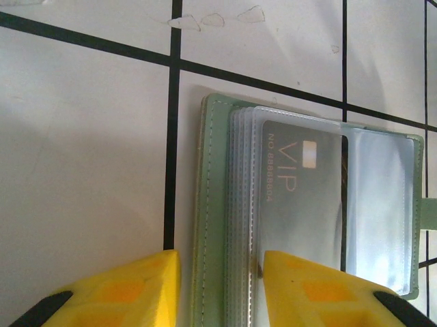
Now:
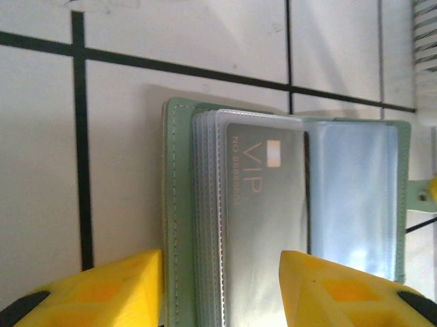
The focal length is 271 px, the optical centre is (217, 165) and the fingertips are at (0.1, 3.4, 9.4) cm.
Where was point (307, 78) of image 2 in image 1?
[359, 97]
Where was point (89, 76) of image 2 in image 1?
[180, 85]
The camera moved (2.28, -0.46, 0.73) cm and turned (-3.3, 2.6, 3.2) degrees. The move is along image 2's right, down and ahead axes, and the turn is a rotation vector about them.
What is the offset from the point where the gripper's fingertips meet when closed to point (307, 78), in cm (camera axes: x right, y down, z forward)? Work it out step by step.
In image 1: (359, 97)
Lens distortion: small
Without the rotation = (359, 97) rotated by (3.3, -2.6, -3.2) degrees = (342, 74)
Parallax in x = 342 − 307 = 35 px
Pixels from centre = 342 − 217 = 125 px
Depth = (focal length × move right − pixels from centre × move ahead) / parallax = (271 × 2.28 − 125 × 0.73) / 35 = (617.88 − 91.25) / 35 = 526.63 / 35 = 15.0 cm
Right of the camera = (x − centre x) × depth / focal length = (307 − 217) × 15.0 / 271 = 5.0 cm
Down from the camera = (y − centre y) × depth / focal length = (78 − 165) × 15.0 / 271 = -4.8 cm
From the fingertips = (right, down, depth) − fingertips = (5.0, -4.8, 15.0) − (0.1, 3.4, 9.4) = (4.9, -8.2, 5.6) cm
Would the fingertips close on that exact spot? no
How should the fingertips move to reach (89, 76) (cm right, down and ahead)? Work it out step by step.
In image 1: (180, 85)
Lens distortion: small
Without the rotation = (180, 85) rotated by (3.3, -2.6, -3.2) degrees = (162, 70)
Parallax in x = 162 − 89 = 73 px
Pixels from centre = 162 − 217 = -55 px
Depth = (focal length × move right − pixels from centre × move ahead) / parallax = (271 × 2.28 − (-55) × 0.73) / 73 = (617.88 − (-40.15)) / 73 = 658.03 / 73 = 9.0 cm
Right of the camera = (x − centre x) × depth / focal length = (89 − 217) × 9.0 / 271 = -4.3 cm
Down from the camera = (y − centre y) × depth / focal length = (76 − 165) × 9.0 / 271 = -3.0 cm
From the fingertips = (right, down, depth) − fingertips = (-4.3, -3.0, 9.0) − (0.1, 3.4, 9.4) = (-4.4, -6.4, -0.4) cm
Would the fingertips close on that exact spot? no
